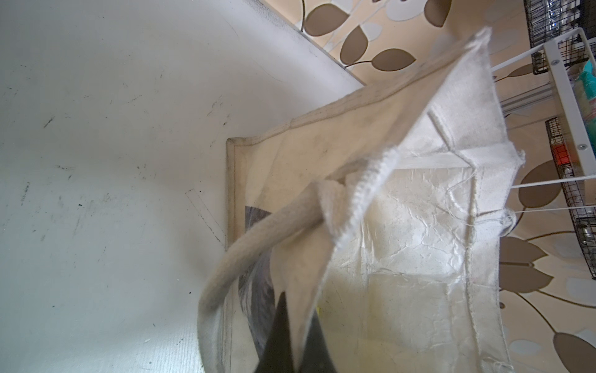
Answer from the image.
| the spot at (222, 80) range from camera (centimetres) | 33.4 |
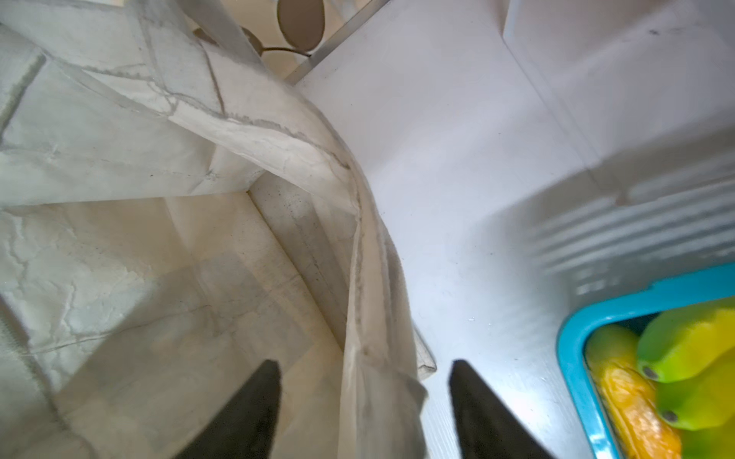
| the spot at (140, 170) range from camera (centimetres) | 21.6 |
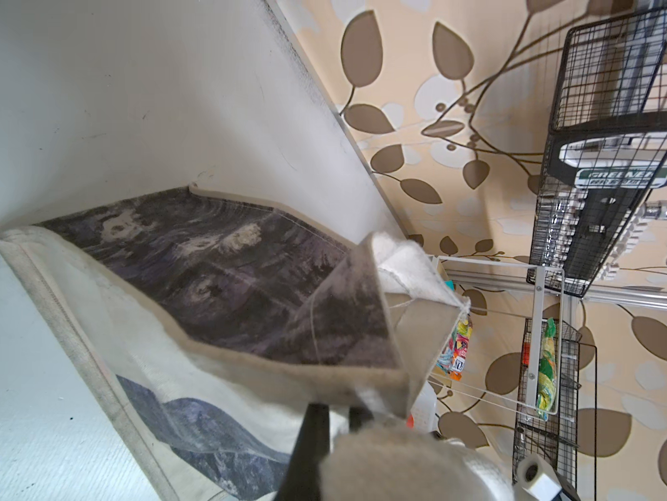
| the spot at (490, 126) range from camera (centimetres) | 47.0 |
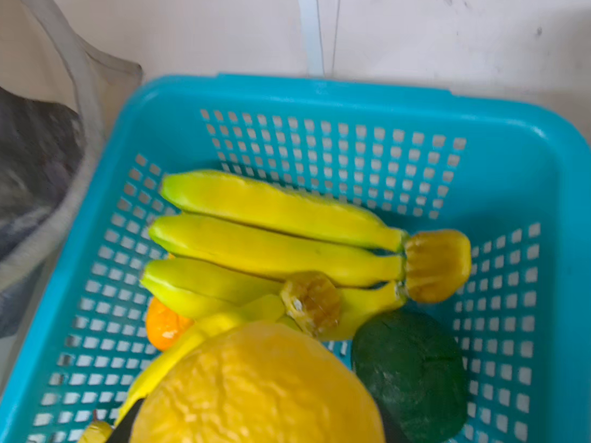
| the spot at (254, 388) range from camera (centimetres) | 7.3 |
